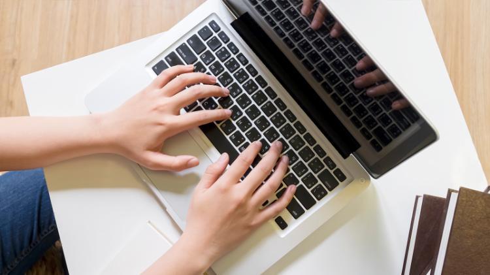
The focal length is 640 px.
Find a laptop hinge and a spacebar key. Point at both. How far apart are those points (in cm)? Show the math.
Laptop hinge: pixel (295, 84), depth ~ 83.3 cm
Spacebar key: pixel (219, 140), depth ~ 83.2 cm
Offset across the image ~ 12.3 cm
Depth offset = 83.3 - 83.2 = 0.1 cm
Straight-line distance = sqrt(offset across the image**2 + depth offset**2) = sqrt(12.3**2 + 0.1**2) = 12.3 cm
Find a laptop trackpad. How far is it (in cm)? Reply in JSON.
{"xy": [182, 179], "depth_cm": 82.6}
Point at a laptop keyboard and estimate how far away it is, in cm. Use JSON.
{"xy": [256, 117], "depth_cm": 83.4}
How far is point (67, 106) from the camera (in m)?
0.861
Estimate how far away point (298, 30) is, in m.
0.787
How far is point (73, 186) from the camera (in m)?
0.827
